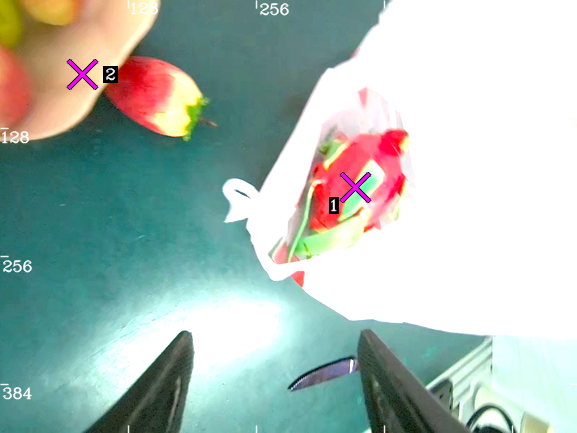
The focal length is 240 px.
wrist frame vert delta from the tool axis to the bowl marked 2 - 91 mm up.
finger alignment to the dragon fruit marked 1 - 81 mm to the right and 0 mm up.
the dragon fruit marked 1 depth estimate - 239 mm.
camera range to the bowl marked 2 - 149 mm.
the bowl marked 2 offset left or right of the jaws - 117 mm to the left.
